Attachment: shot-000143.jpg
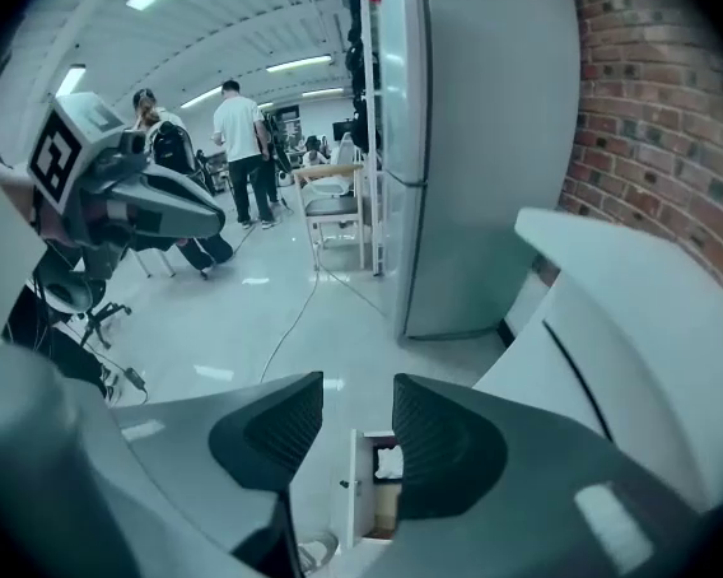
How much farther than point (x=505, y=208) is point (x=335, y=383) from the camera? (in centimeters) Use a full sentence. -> The camera's distance to point (x=335, y=383) is greater than its distance to point (x=505, y=208) by 28.0 centimeters.
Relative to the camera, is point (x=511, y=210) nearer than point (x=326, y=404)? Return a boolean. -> True
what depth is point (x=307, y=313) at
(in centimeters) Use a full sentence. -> The z-distance from the camera to point (x=307, y=313) is 103.6 centimeters.
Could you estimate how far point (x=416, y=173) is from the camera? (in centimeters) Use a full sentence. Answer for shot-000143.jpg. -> From where the picture was taken, point (x=416, y=173) is about 40.4 centimeters away.
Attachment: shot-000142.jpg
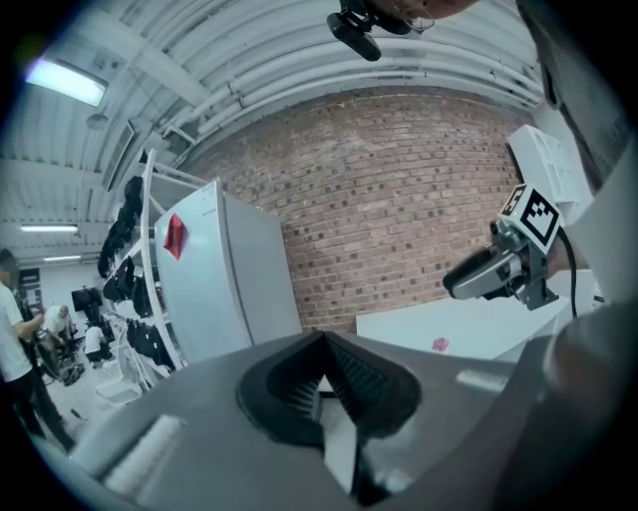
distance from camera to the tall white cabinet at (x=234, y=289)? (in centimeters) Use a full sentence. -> The distance from the camera to the tall white cabinet at (x=234, y=289) is 46.7 centimeters.
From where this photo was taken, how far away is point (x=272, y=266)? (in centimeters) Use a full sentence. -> Point (x=272, y=266) has a depth from the camera of 76.2 centimeters.
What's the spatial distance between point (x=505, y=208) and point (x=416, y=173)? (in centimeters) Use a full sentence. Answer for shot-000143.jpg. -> Point (x=416, y=173) lies at a distance from point (x=505, y=208) of about 29.8 centimeters.
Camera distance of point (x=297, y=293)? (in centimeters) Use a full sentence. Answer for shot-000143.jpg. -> Seen from the camera, point (x=297, y=293) lies at a depth of 116.4 centimeters.
